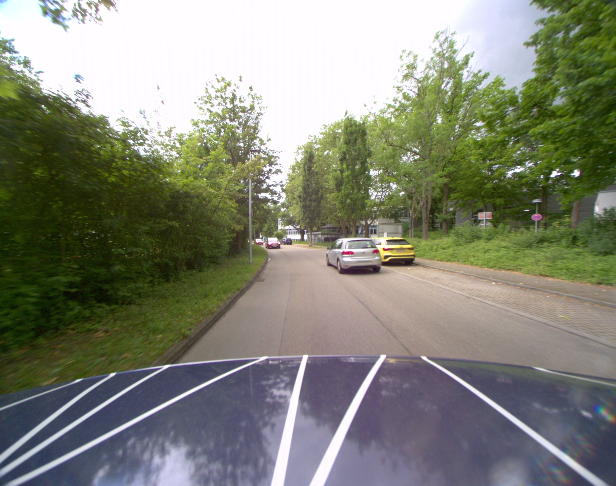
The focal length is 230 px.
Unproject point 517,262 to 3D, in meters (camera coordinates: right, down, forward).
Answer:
(7.97, 0.76, 8.86)

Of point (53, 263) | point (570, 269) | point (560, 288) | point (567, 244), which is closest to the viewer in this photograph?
point (53, 263)

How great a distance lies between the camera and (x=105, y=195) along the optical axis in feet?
14.9

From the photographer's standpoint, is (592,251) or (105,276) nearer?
(105,276)

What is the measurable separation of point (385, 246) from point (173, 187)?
914 centimetres

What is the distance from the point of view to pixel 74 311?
410 cm

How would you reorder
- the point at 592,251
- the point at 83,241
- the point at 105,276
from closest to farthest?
the point at 105,276 < the point at 83,241 < the point at 592,251

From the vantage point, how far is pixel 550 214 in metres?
22.5

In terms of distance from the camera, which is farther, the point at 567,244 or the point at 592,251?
the point at 567,244

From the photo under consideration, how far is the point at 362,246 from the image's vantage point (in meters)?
9.86

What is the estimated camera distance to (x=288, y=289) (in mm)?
7564

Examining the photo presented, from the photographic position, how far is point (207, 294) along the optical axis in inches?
229

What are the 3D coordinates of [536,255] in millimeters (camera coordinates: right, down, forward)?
(8114, 458, 8270)

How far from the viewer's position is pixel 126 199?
438 cm

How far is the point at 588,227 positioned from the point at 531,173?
3.34m

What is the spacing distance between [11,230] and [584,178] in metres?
12.6

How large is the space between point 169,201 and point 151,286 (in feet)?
8.75

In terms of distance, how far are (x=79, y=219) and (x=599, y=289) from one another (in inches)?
492

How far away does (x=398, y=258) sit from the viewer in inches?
430

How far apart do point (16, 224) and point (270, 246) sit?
1195 inches

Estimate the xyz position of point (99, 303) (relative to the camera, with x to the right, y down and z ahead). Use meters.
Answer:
(-4.15, 1.20, 4.55)

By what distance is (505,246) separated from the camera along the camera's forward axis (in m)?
10.2

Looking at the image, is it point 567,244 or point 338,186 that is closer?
point 567,244
